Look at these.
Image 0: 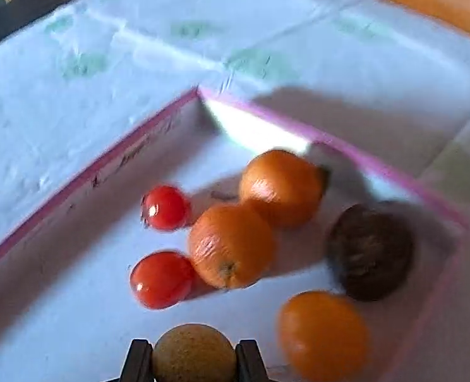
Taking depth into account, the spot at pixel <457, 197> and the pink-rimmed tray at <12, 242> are 260 mm apart.
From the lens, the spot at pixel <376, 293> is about 160 mm away.
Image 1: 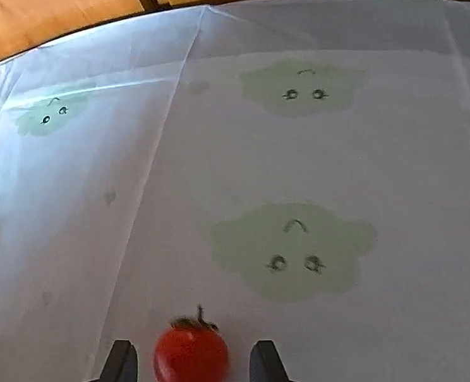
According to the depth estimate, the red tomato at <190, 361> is 122 mm from the camera.
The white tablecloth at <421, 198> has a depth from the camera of 155 mm.
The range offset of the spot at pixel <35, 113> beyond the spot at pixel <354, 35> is 35 mm.
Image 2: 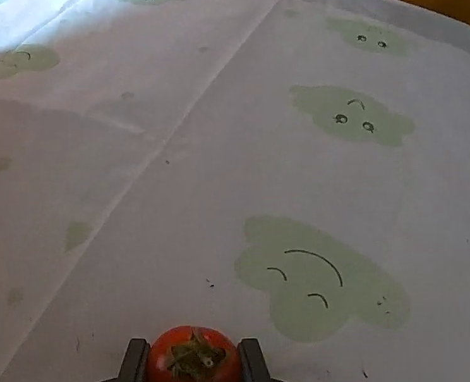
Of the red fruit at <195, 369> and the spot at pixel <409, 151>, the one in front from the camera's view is the red fruit at <195, 369>.
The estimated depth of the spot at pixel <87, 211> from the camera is 150 mm.
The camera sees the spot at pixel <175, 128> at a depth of 182 mm.
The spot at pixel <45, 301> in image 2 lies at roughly 125 mm from the camera.
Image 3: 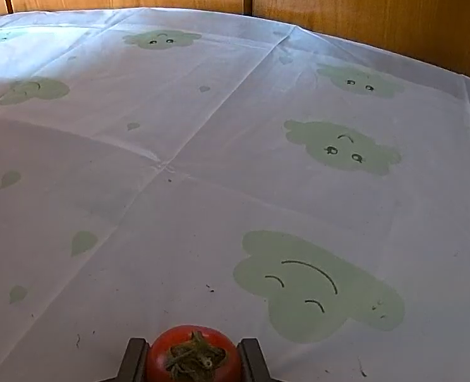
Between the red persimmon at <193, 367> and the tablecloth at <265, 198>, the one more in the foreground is the red persimmon.
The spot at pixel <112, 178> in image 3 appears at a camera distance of 177 mm.
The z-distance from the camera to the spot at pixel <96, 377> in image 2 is 110 mm.
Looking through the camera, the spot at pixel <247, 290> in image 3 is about 138 mm away.
